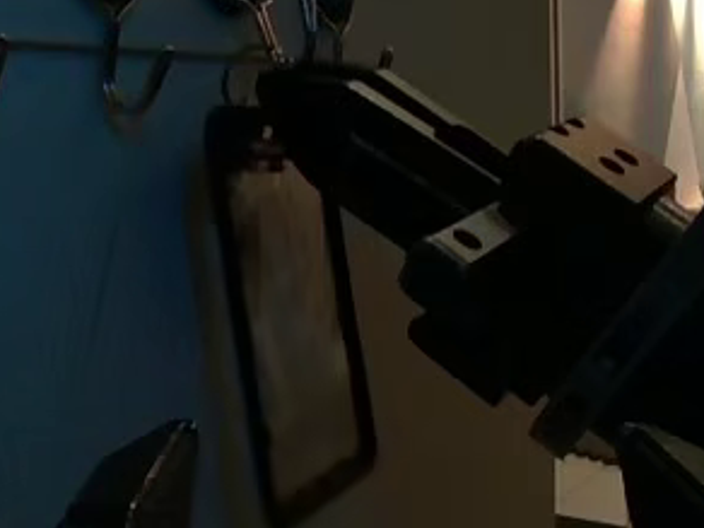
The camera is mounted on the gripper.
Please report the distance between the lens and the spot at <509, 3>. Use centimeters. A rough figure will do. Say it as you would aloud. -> Forty centimetres
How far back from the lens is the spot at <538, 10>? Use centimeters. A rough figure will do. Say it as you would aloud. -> Forty-two centimetres
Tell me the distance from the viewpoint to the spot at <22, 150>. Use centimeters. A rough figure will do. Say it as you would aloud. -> Twenty-one centimetres
